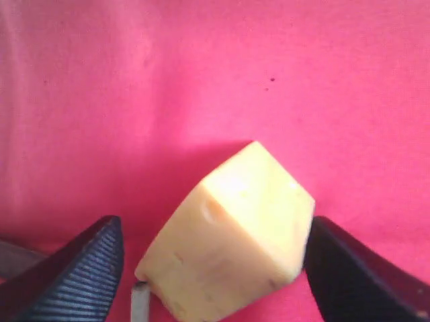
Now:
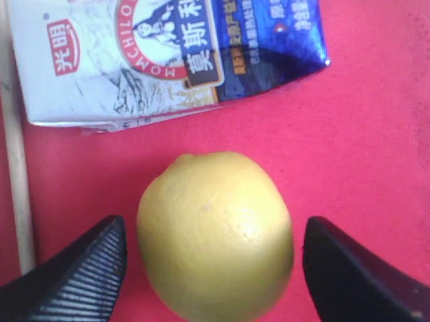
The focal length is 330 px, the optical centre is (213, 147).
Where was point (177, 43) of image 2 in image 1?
out of view
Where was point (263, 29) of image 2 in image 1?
out of view
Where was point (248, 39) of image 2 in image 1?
out of view
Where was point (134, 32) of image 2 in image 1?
out of view
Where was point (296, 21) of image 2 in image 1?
out of view
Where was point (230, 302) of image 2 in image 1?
out of view
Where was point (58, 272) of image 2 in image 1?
on the gripper
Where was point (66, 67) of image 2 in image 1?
out of view
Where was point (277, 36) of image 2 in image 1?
out of view
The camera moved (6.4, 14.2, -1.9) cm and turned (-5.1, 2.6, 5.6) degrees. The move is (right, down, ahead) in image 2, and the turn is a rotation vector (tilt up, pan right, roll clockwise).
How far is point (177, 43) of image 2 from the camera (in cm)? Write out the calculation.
In image 1: out of view, so can't triangulate
Estimated depth ≈ 10.3 cm
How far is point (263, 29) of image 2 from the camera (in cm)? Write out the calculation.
In image 1: out of view, so can't triangulate
Estimated depth ≈ 10.1 cm
